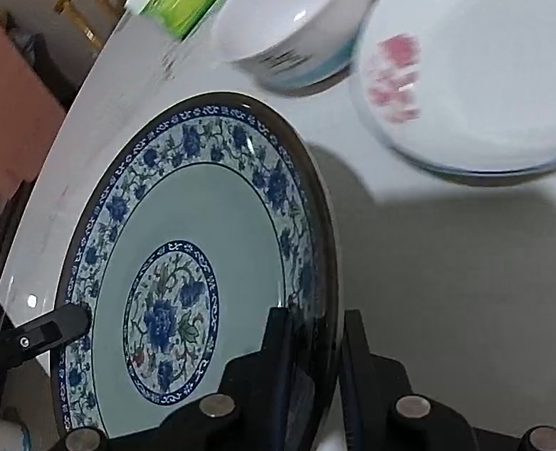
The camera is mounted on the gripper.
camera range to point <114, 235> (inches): 8.6
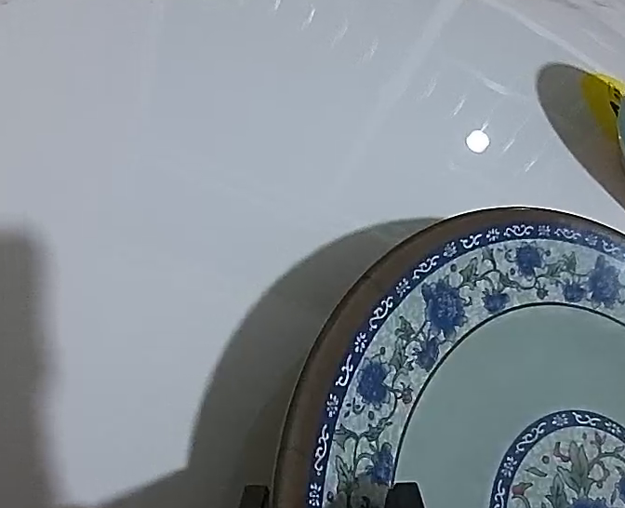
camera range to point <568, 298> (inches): 6.5
